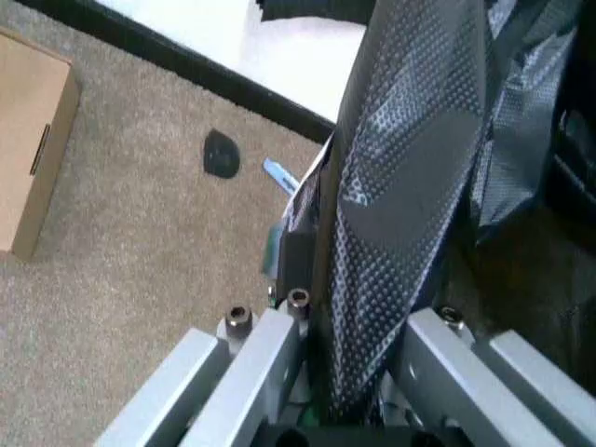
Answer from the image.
* **distance from camera to pixel (276, 176):** 53.4 cm
* **extra depth of pixel (26, 285) over pixel (292, 311):** 25.7 cm
* **extra camera distance pixel (95, 270) compared to pixel (274, 360):** 31.7 cm
* **sensor-to-pixel (130, 249) distance:** 41.1 cm
* **pixel (501, 393) distance from pixel (95, 270):** 44.4 cm
